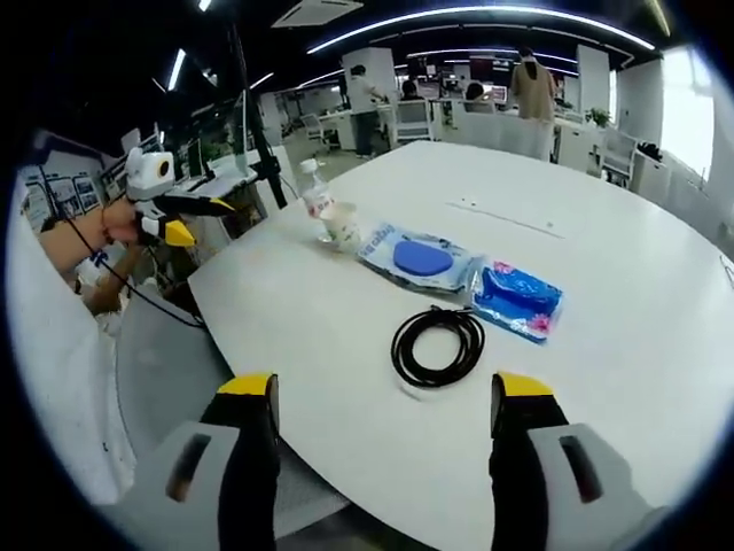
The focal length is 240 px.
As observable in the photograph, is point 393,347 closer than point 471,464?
No

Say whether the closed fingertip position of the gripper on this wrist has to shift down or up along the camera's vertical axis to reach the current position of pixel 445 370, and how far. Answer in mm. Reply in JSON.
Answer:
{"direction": "down", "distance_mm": 68}

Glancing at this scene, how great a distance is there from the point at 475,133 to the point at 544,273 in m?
0.989

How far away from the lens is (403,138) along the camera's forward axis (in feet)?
9.098

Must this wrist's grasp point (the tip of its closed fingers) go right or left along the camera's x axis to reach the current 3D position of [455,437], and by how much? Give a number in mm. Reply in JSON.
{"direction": "right", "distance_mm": 70}

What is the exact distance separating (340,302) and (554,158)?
3.155m

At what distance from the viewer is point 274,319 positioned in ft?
1.216

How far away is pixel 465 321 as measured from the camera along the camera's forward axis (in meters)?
0.306

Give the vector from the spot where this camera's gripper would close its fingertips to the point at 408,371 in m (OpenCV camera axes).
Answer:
(0.024, 0.074, 0.152)

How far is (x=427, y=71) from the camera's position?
256.9 centimetres

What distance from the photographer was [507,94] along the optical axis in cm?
233.4

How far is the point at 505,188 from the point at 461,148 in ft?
1.531

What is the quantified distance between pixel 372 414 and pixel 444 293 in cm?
20.2

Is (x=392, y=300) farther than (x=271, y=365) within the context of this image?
Yes

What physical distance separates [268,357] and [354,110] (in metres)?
3.990

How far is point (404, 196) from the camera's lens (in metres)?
0.632

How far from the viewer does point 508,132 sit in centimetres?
93.5

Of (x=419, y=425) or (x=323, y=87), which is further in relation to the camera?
(x=323, y=87)

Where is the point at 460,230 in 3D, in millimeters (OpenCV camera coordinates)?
(166, -78, 481)

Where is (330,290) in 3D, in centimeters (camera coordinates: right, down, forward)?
(-8.4, 4.0, 40.4)

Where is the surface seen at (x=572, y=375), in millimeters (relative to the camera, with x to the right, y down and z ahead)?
(250, 141, 215)

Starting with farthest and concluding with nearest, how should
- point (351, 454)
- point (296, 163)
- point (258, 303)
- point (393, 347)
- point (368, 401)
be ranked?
point (296, 163)
point (258, 303)
point (393, 347)
point (368, 401)
point (351, 454)

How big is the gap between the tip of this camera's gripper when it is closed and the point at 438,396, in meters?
0.162

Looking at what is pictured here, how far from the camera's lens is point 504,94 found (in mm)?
2339

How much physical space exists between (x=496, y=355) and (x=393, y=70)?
16.710 feet

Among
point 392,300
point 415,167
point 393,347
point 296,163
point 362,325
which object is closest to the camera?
point 393,347

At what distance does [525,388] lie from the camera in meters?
0.077
